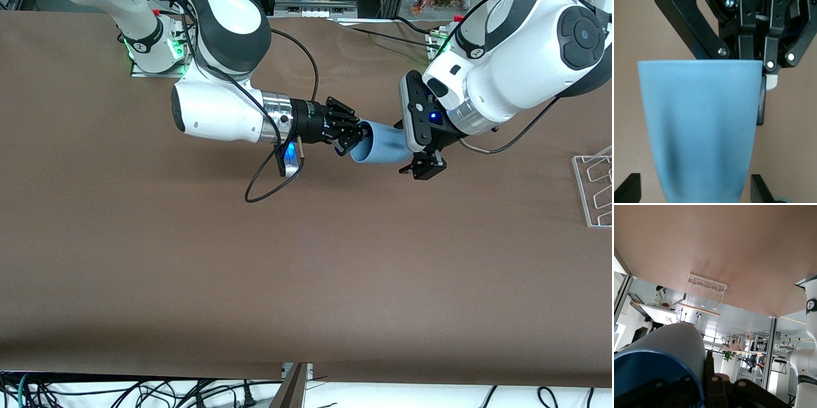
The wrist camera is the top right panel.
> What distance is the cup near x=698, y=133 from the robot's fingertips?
0.080 m.
